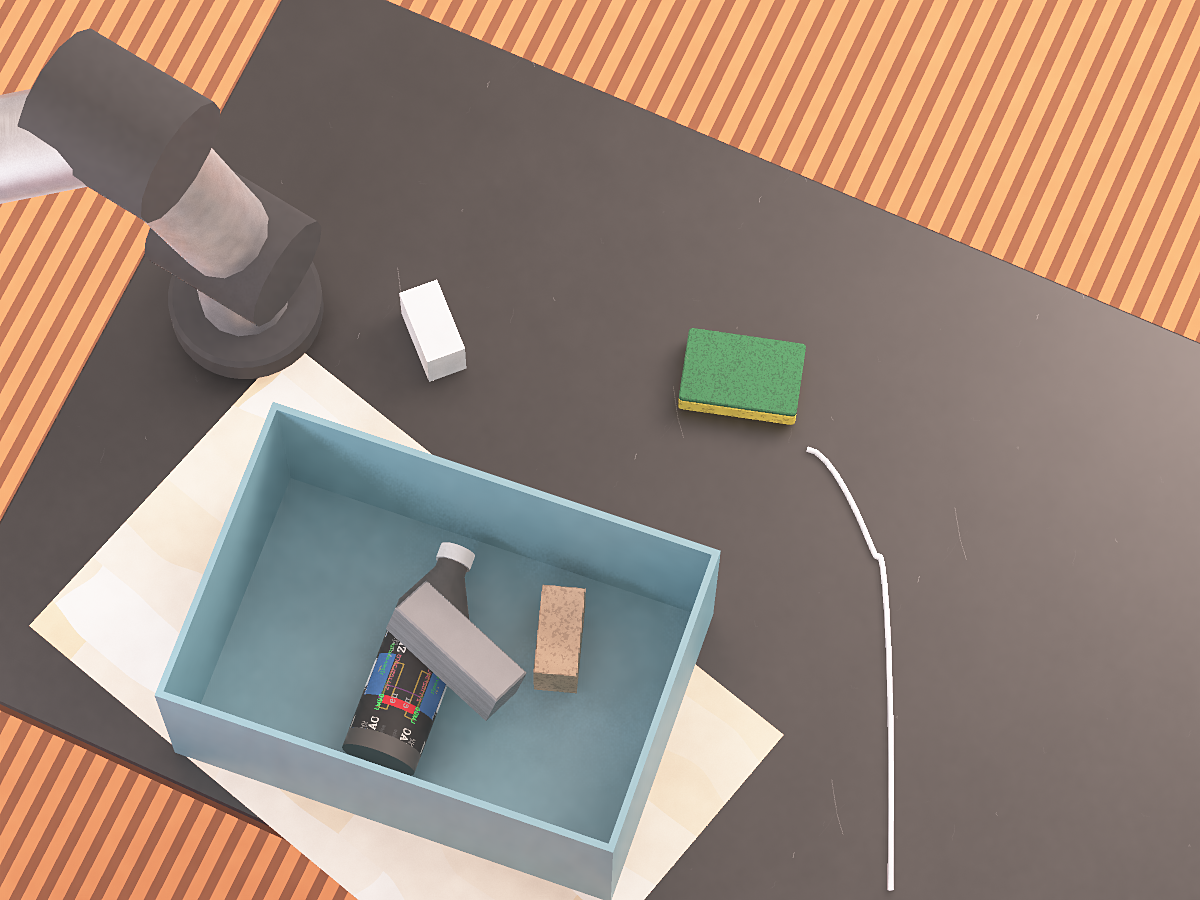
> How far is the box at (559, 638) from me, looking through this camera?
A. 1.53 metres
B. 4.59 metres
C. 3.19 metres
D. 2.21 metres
C. 3.19 metres
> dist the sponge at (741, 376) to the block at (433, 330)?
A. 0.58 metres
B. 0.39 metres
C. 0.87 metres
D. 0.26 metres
D. 0.26 metres
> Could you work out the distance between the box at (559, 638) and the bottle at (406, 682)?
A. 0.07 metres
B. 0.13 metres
B. 0.13 metres
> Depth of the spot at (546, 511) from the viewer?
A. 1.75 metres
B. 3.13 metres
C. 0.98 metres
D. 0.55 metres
B. 3.13 metres
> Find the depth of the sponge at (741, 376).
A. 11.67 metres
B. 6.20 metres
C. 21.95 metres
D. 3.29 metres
D. 3.29 metres
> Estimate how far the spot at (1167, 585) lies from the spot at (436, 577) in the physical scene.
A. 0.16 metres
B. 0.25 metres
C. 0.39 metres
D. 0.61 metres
D. 0.61 metres
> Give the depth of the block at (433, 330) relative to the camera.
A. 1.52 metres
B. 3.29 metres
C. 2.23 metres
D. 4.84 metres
B. 3.29 metres
